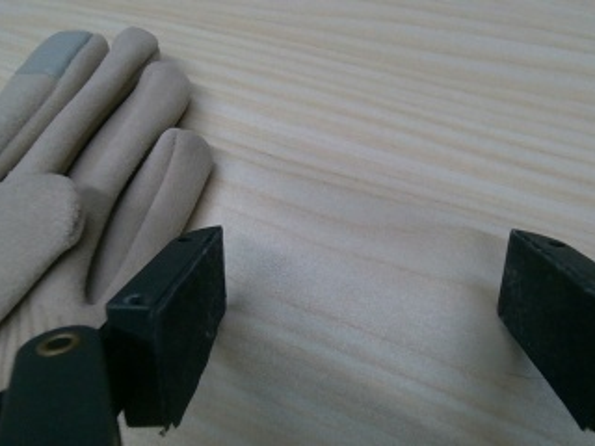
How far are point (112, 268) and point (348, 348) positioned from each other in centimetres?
6.3

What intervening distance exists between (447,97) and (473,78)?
0.014m

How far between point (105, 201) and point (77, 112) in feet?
0.105

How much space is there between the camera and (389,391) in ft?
0.313

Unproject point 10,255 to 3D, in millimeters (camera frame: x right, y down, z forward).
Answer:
(-67, 8, 99)

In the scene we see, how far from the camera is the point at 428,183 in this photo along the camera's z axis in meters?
0.123

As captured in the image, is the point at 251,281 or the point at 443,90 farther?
the point at 443,90

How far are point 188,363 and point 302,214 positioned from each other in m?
0.060

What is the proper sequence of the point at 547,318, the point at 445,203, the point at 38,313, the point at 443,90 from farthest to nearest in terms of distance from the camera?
the point at 443,90 → the point at 445,203 → the point at 38,313 → the point at 547,318

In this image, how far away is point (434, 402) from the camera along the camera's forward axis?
9.3 cm

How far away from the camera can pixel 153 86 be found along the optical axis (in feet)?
0.443

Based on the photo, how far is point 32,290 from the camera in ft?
0.336

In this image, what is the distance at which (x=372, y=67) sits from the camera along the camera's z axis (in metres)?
0.150

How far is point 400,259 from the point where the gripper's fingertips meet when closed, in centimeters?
1.4

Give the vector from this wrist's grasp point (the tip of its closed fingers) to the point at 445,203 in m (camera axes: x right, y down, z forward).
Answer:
(0.029, -0.012, 0.007)

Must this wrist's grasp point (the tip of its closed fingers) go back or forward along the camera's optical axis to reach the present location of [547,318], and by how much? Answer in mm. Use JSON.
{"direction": "back", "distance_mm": 39}

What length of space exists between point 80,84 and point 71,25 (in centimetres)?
5.9

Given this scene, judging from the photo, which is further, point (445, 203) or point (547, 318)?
point (445, 203)

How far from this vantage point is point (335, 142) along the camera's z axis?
0.438 ft

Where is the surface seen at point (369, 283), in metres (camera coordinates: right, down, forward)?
(0.020, 0.016, 0.109)

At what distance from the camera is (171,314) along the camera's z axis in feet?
0.214

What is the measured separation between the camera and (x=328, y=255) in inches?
4.48

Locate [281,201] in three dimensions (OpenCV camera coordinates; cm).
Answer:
(-0.4, -0.6, 12.3)

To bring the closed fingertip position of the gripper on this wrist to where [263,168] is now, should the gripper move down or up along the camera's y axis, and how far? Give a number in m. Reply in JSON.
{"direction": "up", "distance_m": 0.024}

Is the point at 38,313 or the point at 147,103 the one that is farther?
the point at 147,103

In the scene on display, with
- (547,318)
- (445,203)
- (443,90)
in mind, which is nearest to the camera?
(547,318)

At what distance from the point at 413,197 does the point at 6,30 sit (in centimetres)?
17.6
